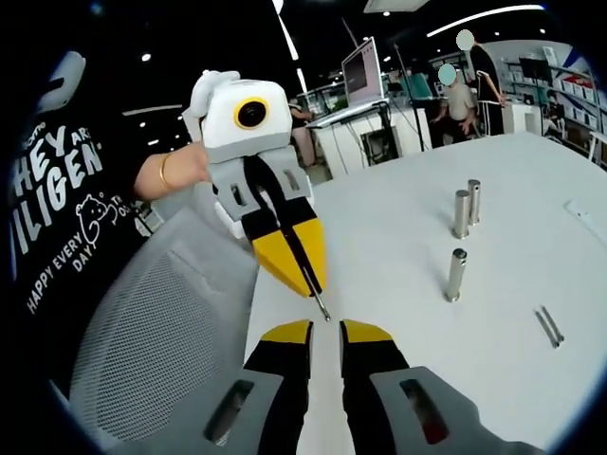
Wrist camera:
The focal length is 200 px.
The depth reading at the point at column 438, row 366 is twelve centimetres.
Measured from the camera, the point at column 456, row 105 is one hundred fifty-five centimetres away.
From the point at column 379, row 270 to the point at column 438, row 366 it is fourteen centimetres.
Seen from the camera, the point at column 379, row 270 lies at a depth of twenty-four centimetres.
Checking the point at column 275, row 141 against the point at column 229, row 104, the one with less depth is the point at column 229, row 104.
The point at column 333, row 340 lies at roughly eighteen centimetres from the camera.
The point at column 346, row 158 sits one hundred ninety-five centimetres from the camera.
